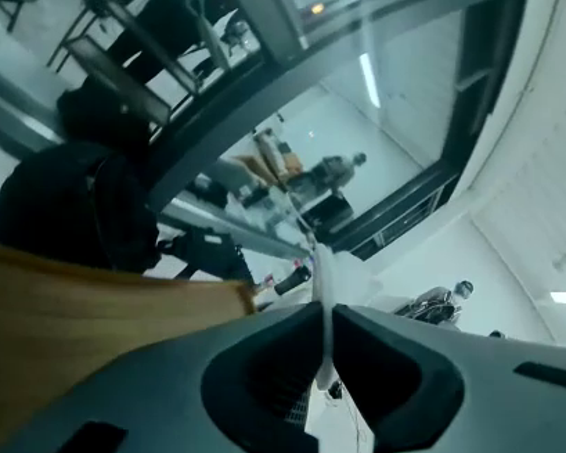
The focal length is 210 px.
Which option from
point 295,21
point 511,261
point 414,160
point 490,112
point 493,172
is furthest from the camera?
point 414,160

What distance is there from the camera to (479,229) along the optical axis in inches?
106.97

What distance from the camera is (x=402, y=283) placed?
316.0cm

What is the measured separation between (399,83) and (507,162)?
233.6 cm

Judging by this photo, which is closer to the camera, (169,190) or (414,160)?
(169,190)

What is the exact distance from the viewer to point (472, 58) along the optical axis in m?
0.757

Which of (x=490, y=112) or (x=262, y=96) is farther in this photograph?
(x=490, y=112)

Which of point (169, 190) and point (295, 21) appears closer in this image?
point (295, 21)

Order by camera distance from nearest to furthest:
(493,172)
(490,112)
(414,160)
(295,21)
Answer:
(295,21), (490,112), (493,172), (414,160)

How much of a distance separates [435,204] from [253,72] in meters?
2.597

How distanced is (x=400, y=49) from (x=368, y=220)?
2659 millimetres

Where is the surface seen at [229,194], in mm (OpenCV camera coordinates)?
(-351, -201, 1347)

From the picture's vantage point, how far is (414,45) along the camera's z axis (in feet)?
5.911

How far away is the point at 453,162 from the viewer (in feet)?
5.214

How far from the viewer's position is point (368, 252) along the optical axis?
277.5cm

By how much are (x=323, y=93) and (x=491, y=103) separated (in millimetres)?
5534

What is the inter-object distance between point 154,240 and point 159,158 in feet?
0.819

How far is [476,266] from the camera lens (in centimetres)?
262.6

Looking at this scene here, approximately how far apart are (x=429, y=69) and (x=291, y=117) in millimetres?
4256

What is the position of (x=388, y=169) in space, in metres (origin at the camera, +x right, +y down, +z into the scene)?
(2.256, -1.219, 4.031)

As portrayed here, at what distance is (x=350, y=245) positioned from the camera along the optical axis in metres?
1.979

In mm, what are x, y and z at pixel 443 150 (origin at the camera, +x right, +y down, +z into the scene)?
(1530, -722, 1561)

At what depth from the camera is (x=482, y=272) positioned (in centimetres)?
255.8
